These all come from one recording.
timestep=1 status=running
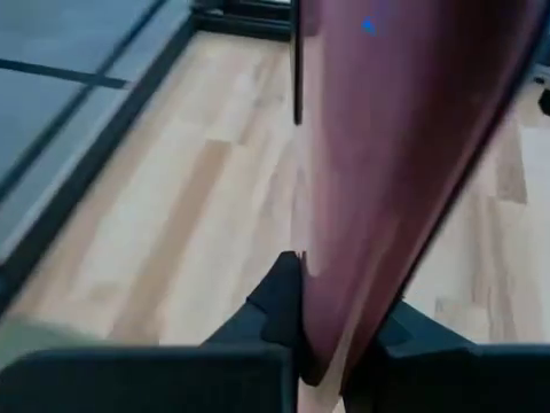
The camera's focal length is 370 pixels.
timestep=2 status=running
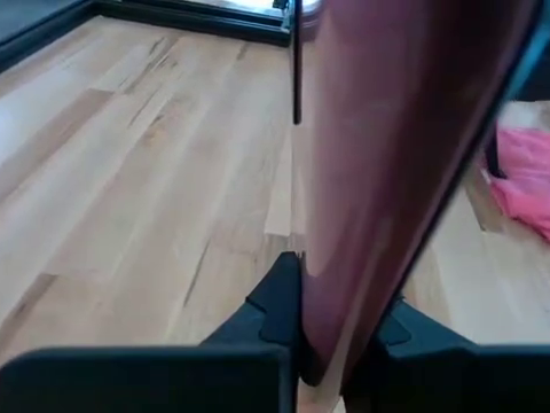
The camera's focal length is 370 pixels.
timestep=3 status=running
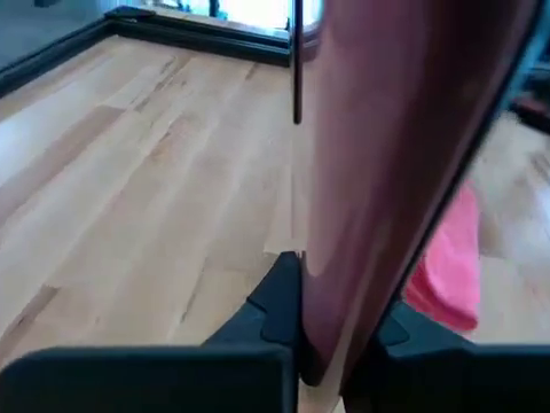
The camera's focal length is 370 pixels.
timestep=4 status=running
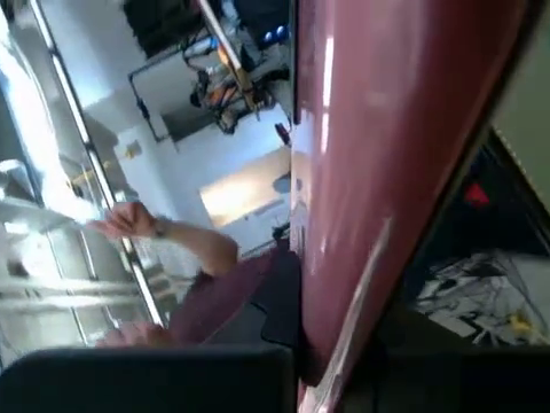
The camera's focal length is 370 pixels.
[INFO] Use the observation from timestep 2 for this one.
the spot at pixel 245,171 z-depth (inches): 13.0
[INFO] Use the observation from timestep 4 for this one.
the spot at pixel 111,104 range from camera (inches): 145.0
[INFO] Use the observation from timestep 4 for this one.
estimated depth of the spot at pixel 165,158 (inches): 147.3
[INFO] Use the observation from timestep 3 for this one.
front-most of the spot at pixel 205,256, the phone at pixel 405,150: phone at pixel 405,150
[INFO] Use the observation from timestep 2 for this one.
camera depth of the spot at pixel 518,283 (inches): 10.6
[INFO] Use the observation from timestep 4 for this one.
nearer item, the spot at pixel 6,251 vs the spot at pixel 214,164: spot at pixel 6,251
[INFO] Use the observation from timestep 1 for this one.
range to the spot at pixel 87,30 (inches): 88.6
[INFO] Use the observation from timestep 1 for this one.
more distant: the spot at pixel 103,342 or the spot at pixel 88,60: spot at pixel 88,60
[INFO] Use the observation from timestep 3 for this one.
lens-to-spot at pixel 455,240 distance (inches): 11.7
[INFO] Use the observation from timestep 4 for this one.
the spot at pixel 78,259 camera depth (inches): 136.5
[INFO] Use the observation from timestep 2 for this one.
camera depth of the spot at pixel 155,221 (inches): 10.8
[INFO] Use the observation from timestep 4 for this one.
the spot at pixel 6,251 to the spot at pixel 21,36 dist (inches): 78.5
